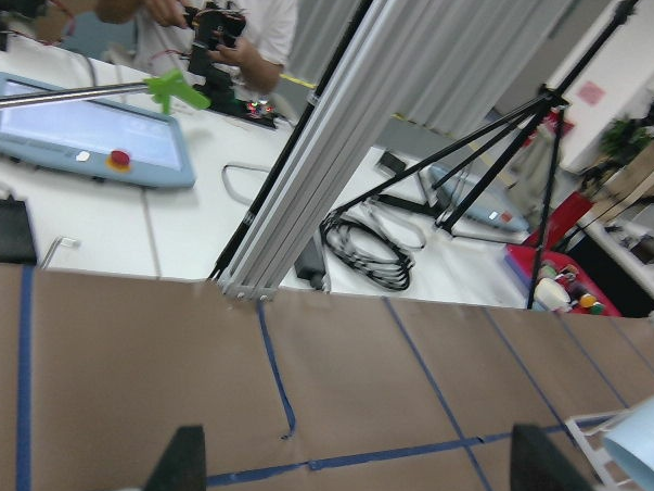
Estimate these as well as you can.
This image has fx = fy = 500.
<question>Depth to pixel (269, 466), please.</question>
<answer>480 mm</answer>
<question>Depth to pixel (68, 361), please.</question>
<answer>453 mm</answer>
<question>Depth to pixel (103, 263), please.</question>
<answer>650 mm</answer>
